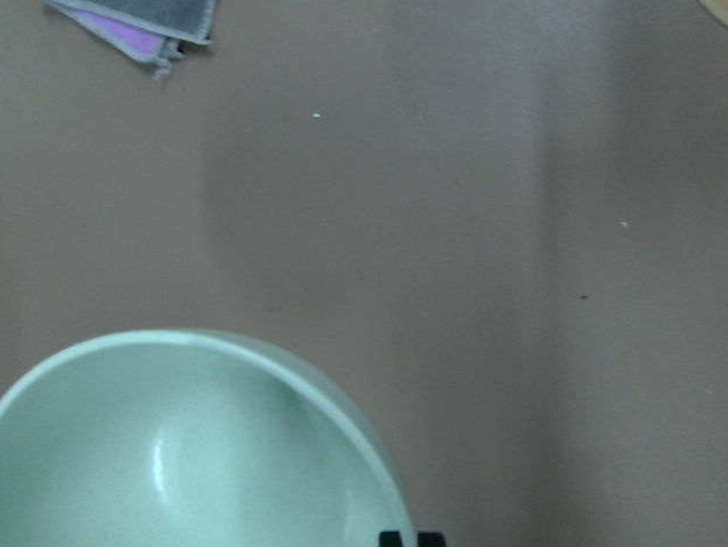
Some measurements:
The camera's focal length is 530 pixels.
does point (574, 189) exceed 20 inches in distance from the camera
no
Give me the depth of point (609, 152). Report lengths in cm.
Looks like 27.7 centimetres.
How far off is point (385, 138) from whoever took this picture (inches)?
Point (385, 138) sits about 12.1 inches away.
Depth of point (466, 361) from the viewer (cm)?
That's 30.5 centimetres.
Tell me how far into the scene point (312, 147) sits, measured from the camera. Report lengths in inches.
About 12.6 inches.
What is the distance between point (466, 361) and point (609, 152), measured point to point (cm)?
About 13.6 centimetres apart.
